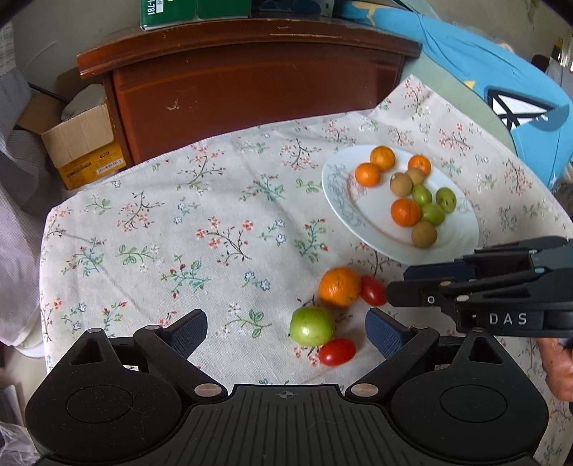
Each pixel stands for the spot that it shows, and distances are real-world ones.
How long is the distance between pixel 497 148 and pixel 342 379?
375 mm

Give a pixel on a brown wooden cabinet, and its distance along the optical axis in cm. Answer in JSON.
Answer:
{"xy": [251, 90], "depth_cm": 29.2}

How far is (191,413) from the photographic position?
0.05 m

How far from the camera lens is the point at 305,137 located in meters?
0.35

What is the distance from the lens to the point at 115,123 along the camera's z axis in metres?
0.24

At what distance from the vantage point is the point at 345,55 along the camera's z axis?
30.1cm

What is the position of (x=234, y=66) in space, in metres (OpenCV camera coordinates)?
(-0.062, -0.209, 0.253)

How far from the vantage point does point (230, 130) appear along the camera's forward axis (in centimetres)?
32.6

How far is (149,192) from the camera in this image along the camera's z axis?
0.27 meters

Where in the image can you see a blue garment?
(501, 72)

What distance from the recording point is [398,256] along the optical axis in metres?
0.23

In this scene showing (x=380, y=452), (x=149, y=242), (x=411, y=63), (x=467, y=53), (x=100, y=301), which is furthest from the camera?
(x=411, y=63)

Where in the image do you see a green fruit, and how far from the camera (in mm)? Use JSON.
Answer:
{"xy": [312, 325], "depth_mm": 175}

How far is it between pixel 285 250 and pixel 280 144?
0.16 m

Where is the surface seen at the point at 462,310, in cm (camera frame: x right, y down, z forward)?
(8.9, 3.2, 11.3)

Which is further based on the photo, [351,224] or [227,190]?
[227,190]

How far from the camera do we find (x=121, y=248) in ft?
0.73

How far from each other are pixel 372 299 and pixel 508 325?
0.390 feet

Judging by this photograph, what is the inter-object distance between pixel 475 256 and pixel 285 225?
17.1 centimetres

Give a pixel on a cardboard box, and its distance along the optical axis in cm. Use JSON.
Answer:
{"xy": [82, 143], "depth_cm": 31.0}

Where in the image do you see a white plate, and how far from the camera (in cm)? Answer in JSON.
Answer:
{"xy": [340, 194], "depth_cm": 27.4}

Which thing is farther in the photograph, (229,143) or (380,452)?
(229,143)
